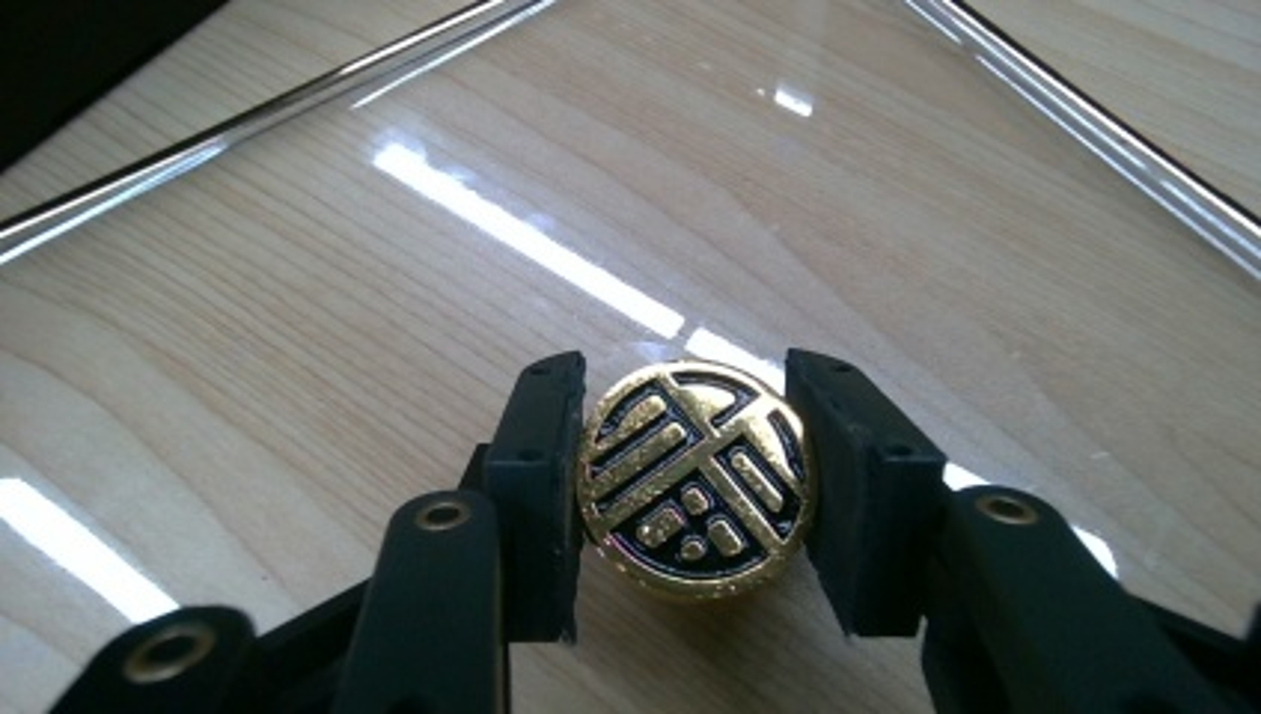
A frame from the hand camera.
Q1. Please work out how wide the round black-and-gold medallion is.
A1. ~2.8 centimeters

